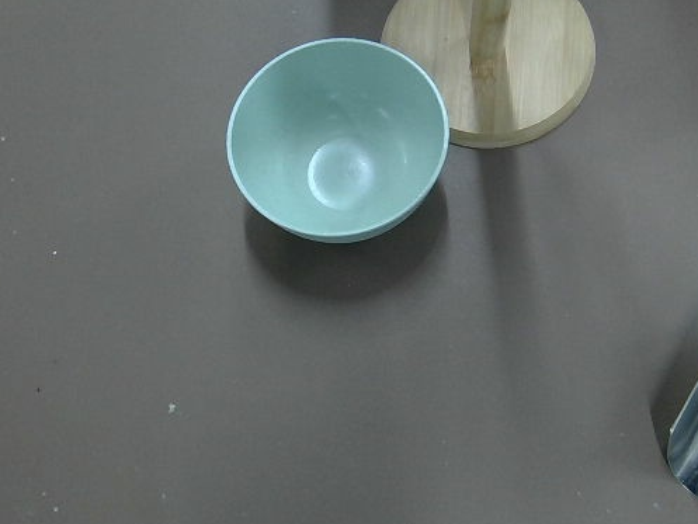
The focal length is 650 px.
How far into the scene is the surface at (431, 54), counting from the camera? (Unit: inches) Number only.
17.9
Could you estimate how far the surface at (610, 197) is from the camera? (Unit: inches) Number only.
16.5
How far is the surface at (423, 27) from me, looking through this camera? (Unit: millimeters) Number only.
463
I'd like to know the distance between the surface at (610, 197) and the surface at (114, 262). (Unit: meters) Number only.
0.332
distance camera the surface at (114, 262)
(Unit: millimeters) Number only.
445
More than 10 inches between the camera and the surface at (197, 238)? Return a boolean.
True
